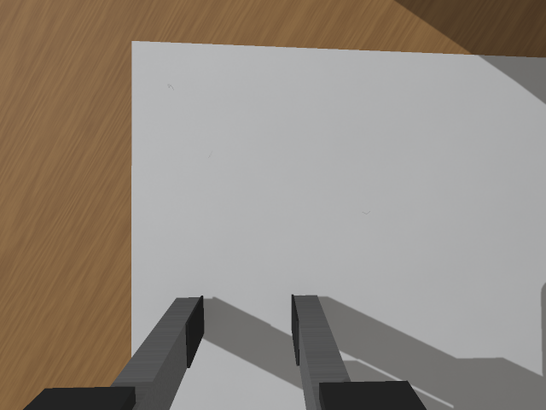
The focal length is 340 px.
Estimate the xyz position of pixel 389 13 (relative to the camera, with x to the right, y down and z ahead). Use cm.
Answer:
(4.7, -7.7, 13.5)

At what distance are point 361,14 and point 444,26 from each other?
34 mm

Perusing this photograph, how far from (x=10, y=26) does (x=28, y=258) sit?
95 mm

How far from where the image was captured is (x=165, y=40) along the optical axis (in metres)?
0.136

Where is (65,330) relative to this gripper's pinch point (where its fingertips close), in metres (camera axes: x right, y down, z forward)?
(-0.081, 0.010, 0.008)

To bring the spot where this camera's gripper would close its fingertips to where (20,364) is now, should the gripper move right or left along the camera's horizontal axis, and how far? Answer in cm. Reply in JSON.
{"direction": "left", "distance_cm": 10.2}

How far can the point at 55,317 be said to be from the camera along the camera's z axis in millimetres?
148

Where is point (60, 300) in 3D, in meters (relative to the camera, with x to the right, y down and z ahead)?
(-0.093, 0.041, 0.147)

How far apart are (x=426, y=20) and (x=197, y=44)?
92 millimetres

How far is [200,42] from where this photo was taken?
0.136m

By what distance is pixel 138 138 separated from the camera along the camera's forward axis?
5.42 inches

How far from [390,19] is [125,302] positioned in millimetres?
162

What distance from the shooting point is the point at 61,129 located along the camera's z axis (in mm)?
140

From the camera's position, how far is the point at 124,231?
0.144 meters

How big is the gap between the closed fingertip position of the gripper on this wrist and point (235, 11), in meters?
0.123

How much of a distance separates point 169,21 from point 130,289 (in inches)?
4.44

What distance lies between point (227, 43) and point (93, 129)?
66 millimetres

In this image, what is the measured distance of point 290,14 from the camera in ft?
0.444

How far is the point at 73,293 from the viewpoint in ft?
0.481

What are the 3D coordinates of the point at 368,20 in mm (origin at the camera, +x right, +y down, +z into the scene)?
(39, -74, 135)

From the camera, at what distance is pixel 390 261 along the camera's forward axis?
5.59 inches
